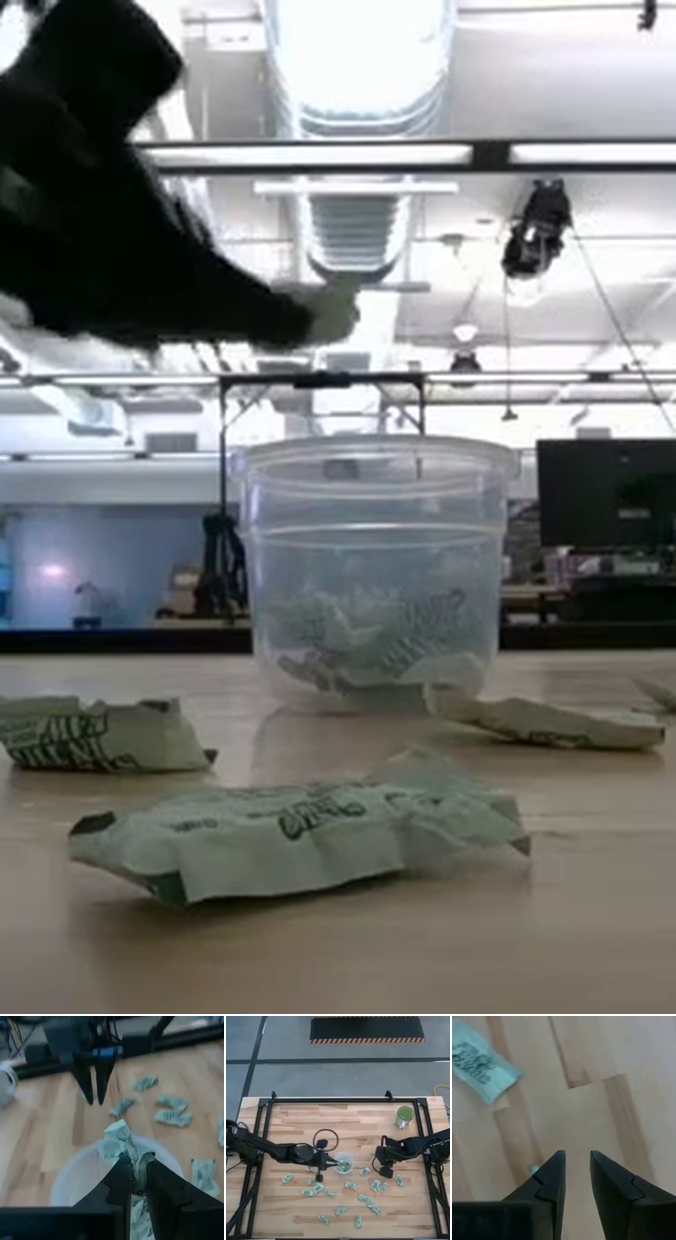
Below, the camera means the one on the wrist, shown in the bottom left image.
* **the white handle at column 13, row 1076 camera distance:** 432 millimetres.
* **the spot at pixel column 55, row 1069 distance to camera:** 537 millimetres.
* **closest to lens, the spot at pixel column 25, row 1068 or the spot at pixel column 220, row 1112:** The spot at pixel column 220, row 1112.
* **closer: the spot at pixel column 180, row 1040 or the spot at pixel column 182, row 1132:** The spot at pixel column 182, row 1132.
* **farther from viewpoint the spot at pixel column 0, row 1118 vs the spot at pixel column 64, row 1069:** The spot at pixel column 64, row 1069.
* **line length the white handle at column 13, row 1076 to the spot at pixel column 25, row 1068:** 140 millimetres.
* **Euclidean the spot at pixel column 0, row 1118–the spot at pixel column 220, row 1112:** 422 millimetres.
